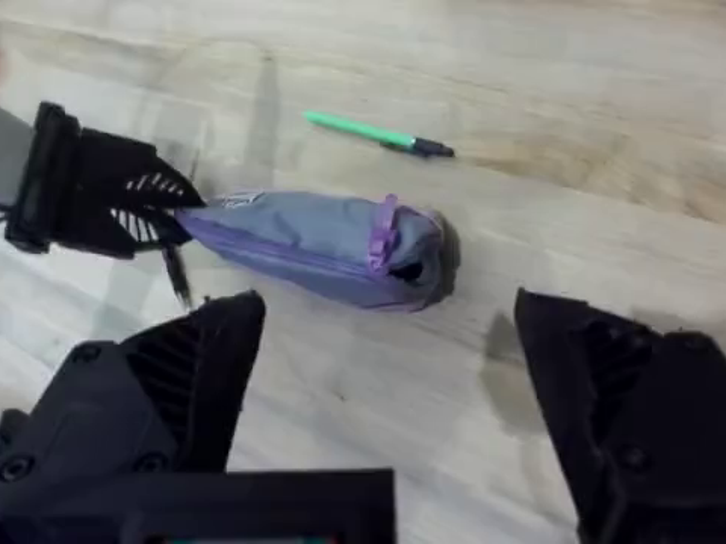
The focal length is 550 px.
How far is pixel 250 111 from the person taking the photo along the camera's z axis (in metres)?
0.532

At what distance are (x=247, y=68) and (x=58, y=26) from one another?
0.307 metres

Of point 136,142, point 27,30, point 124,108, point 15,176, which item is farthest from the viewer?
point 27,30

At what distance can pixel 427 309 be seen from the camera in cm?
43.2

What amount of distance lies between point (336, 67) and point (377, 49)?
0.041 metres

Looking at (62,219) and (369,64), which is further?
(369,64)

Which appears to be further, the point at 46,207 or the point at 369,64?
the point at 369,64

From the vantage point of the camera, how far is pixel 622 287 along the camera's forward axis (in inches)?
14.60

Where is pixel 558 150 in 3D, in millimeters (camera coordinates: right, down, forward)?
(144, -89, 399)

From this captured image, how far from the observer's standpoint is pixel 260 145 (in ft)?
1.712

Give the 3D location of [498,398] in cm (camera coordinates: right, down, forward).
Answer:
(9.9, 9.2, 40.1)

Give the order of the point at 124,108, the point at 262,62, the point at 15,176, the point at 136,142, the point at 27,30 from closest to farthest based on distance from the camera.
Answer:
1. the point at 15,176
2. the point at 136,142
3. the point at 262,62
4. the point at 124,108
5. the point at 27,30

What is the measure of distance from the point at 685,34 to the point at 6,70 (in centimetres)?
76.0

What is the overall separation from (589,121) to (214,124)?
13.79 inches

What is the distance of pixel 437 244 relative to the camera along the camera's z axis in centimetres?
39.9

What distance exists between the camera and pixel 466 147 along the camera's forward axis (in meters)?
0.431

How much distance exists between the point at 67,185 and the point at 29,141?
0.120ft

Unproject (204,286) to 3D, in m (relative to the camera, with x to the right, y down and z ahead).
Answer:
(-0.149, 0.014, 0.533)

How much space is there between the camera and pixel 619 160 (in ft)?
1.247

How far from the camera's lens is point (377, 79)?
0.474 metres

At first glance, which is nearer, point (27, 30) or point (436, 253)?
point (436, 253)

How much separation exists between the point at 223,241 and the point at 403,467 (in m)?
0.220

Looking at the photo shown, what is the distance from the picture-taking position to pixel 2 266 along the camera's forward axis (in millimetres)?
673
